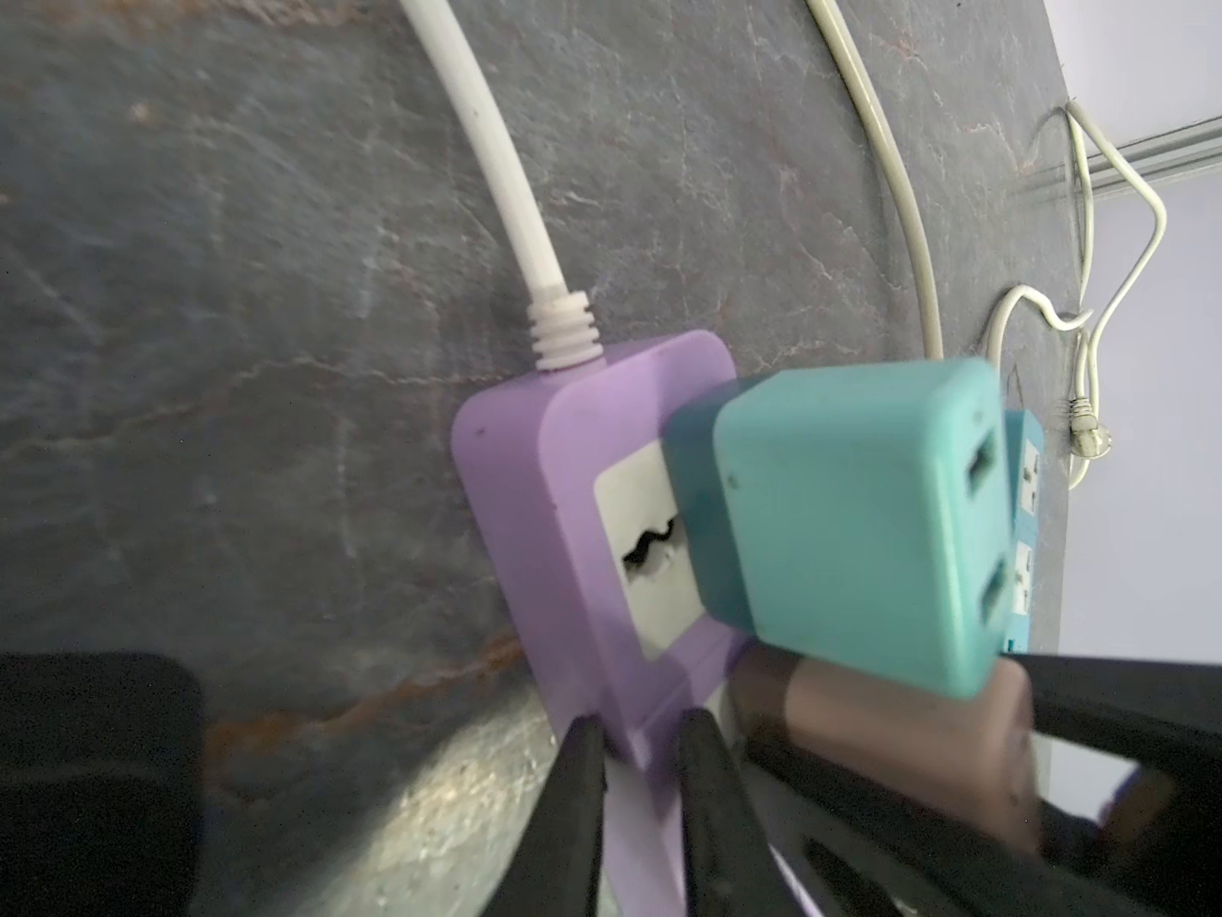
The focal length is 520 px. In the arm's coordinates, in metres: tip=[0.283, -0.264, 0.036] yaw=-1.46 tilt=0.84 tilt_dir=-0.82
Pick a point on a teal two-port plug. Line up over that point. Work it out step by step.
Teal two-port plug: pixel (836, 472)
Going straight down, the gripper lands at: (625, 748)
Offset right in the image ≈ 0.003 m
Offset up in the image ≈ 0.048 m
Image right, in the arm's axes = (cos(yaw), sin(yaw)) = (cos(-1.46), sin(-1.46)) = (0.111, -0.994)
Image up, in the arm's axes = (-sin(yaw), cos(yaw)) = (0.994, 0.111)
Move = offset right × image right + offset up × image up = 0.003 × (0.111, -0.994) + 0.048 × (0.994, 0.111) = (0.048, 0.002) m
New position = tip + move = (0.283, -0.264) + (0.048, 0.002) = (0.331, -0.262) m
Distance to move = √(0.048² + 0.002²) = 0.048 m
Lined up to begin with (within 0.02 m)? 0.048 ≥ 0.02, so no
